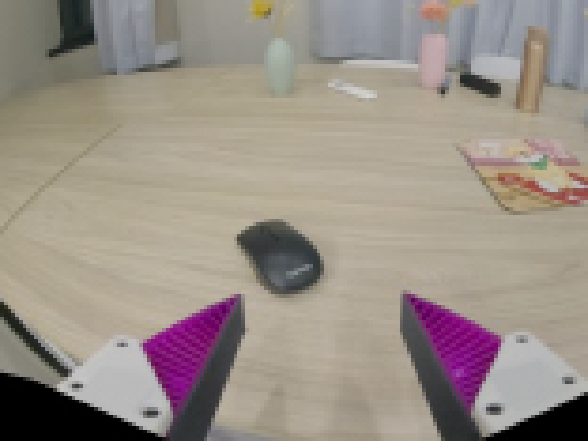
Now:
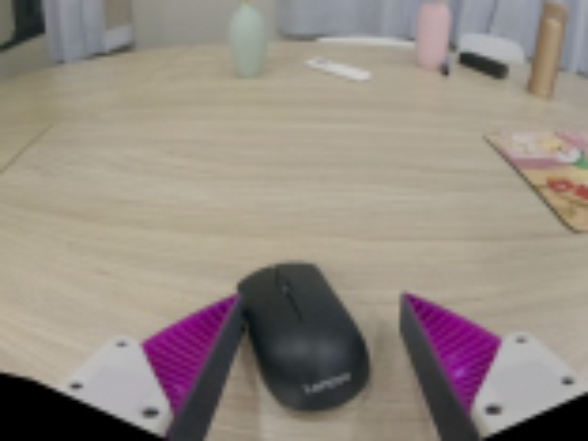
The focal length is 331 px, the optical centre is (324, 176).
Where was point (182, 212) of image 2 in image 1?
[230, 184]
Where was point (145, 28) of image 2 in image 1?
[191, 45]
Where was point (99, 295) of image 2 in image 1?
[172, 228]
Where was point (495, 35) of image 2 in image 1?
[506, 55]
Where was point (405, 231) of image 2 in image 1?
[371, 200]
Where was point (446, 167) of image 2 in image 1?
[415, 163]
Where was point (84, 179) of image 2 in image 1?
[156, 163]
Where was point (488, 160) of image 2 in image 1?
[451, 159]
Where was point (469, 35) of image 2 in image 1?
[480, 56]
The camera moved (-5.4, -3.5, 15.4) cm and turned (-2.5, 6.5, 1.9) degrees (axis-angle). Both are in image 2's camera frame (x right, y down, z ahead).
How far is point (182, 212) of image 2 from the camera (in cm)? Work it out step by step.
Same point in image 1: (230, 184)
Lens distortion: too large to triangulate
Depth by eye: about 27.7 cm
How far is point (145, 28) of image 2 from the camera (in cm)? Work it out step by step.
Same point in image 1: (191, 45)
Lens distortion: too large to triangulate
Depth by eye: about 116.5 cm
